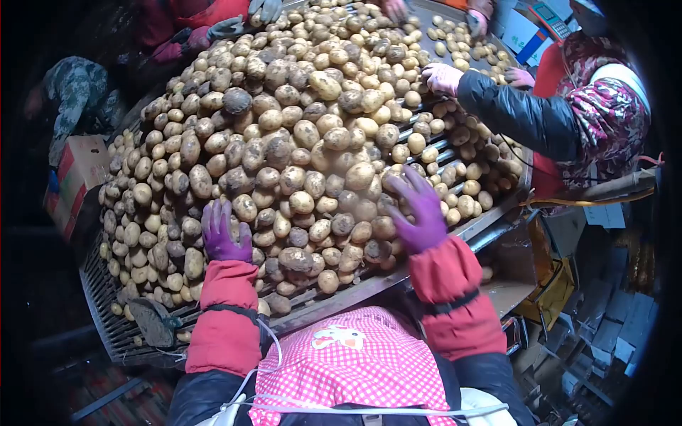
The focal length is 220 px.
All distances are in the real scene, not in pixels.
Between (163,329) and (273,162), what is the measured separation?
66.1 cm

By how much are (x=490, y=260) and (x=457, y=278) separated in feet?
1.673

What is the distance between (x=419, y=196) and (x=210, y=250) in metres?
0.412

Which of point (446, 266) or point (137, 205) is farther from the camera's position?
point (137, 205)

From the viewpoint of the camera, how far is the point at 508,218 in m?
0.441

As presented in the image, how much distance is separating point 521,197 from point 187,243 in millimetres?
855

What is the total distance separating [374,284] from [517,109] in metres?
0.459

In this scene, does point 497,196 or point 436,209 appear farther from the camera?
point 497,196

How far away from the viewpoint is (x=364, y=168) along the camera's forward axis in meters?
0.399

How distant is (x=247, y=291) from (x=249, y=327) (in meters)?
0.073

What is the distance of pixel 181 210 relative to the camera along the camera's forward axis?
0.408m

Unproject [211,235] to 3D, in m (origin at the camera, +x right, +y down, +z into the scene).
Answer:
(-0.254, 0.037, 0.391)

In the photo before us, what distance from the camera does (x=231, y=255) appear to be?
0.404 metres

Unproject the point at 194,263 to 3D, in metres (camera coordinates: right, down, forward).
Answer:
(-0.341, 0.111, 0.434)

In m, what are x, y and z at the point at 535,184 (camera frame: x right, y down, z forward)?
(0.591, -0.099, 0.444)

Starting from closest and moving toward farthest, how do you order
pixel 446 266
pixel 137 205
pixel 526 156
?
pixel 446 266 < pixel 137 205 < pixel 526 156

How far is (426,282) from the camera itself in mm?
308

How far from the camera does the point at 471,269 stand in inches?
10.96

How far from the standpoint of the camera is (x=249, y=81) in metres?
0.370

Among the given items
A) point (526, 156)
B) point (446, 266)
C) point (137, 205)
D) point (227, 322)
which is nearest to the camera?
point (446, 266)

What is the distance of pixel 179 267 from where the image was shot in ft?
1.547

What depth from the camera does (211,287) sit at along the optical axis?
1.165 feet
